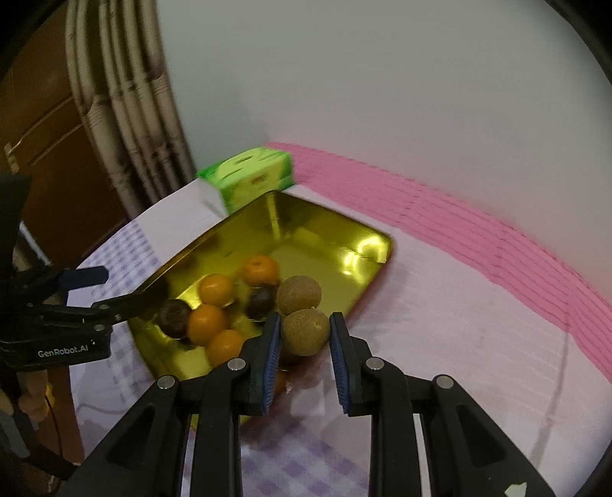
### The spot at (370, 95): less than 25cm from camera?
No.

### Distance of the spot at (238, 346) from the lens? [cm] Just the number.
17.5

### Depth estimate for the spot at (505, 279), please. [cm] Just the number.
21.8

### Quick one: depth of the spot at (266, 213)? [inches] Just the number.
12.0

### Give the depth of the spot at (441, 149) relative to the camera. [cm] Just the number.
30.1

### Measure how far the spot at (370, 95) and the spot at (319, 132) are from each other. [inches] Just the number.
5.9

